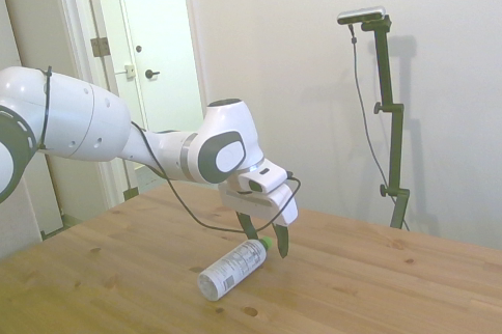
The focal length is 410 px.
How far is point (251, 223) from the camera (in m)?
0.902
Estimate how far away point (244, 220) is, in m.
0.898
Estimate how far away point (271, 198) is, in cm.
76.2
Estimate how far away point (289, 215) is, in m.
0.771
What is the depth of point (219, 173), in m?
0.704
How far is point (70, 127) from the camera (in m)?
0.512
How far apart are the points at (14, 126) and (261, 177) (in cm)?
44.7
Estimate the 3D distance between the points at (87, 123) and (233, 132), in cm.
28.3
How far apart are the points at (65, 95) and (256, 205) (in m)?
0.449
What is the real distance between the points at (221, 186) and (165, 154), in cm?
18.6
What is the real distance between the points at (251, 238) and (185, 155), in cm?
30.0
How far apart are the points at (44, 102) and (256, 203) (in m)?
0.465
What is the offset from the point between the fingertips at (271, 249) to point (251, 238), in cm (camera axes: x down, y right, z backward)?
-2.0, -4.2, -1.9
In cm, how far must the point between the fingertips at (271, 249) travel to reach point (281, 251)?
5.2
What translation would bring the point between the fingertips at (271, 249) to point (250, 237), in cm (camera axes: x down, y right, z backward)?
-2.2, -4.4, -2.0
